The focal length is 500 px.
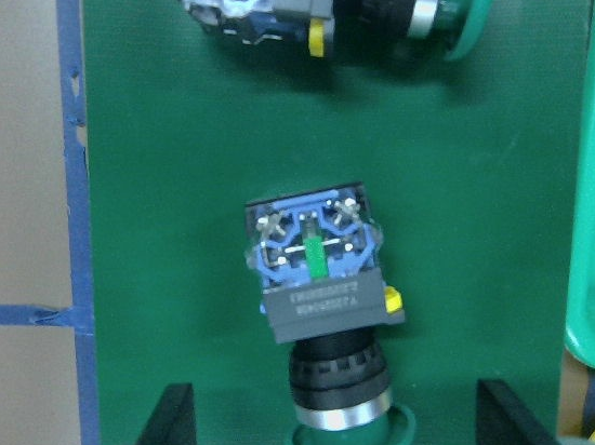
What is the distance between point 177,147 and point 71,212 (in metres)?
0.100

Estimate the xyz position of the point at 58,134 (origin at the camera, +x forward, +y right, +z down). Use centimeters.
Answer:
(22.1, -10.5, -3.9)

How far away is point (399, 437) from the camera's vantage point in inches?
6.09

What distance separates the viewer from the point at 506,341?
160mm

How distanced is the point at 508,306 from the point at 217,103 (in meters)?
0.110

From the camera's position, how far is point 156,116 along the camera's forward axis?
151 mm

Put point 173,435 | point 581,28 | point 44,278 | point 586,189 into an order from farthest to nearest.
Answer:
1. point 44,278
2. point 586,189
3. point 581,28
4. point 173,435

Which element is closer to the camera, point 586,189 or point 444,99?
point 444,99

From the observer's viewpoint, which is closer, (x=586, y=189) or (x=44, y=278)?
(x=586, y=189)

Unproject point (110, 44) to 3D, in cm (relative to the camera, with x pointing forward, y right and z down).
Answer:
(14.8, -5.5, -5.3)

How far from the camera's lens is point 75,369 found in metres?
0.236

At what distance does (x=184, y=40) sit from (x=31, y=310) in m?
0.155

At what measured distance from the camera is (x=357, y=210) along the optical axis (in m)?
0.144

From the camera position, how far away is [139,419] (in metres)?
0.164

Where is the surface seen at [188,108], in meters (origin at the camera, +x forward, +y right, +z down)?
(0.151, -0.033, -0.034)

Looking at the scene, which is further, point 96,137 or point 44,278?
point 44,278

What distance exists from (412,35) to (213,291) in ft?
0.311

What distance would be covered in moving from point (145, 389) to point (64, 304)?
0.092m

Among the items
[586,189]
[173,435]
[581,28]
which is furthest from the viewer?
[586,189]

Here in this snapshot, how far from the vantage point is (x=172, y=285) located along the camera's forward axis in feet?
0.518

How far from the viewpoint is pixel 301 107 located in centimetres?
15.0

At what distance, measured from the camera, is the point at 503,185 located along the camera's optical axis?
154 mm

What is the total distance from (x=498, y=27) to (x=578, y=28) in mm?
24
